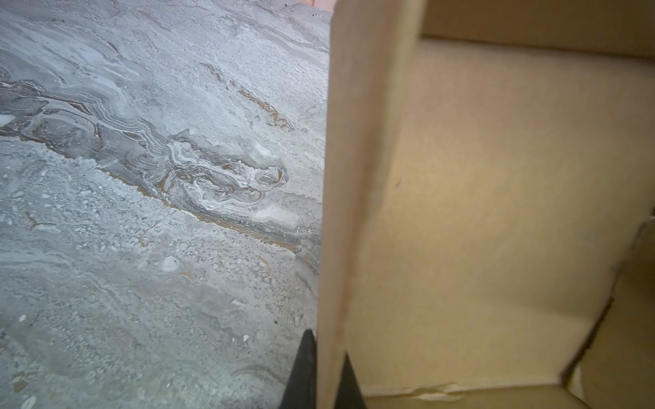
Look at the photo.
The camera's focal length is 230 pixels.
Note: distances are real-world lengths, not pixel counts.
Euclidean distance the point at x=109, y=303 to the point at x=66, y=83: 193 mm.
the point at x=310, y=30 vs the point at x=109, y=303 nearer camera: The point at x=109, y=303.
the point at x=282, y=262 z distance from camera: 172 mm.
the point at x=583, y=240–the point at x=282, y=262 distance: 183 mm.
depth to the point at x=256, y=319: 153 mm.
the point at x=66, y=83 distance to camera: 201 mm.
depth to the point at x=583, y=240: 128 mm.
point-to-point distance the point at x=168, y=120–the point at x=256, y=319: 179 mm.
